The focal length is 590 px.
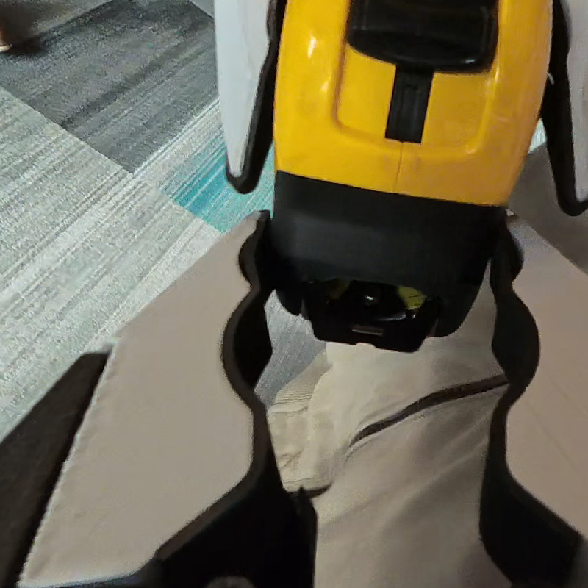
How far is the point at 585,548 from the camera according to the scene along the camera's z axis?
6.1cm

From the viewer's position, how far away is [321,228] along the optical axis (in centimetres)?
11.4

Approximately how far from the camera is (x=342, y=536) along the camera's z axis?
9.73 inches

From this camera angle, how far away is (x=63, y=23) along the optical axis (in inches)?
73.43

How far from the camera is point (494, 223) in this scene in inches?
4.37

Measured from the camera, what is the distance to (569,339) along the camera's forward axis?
0.087 m
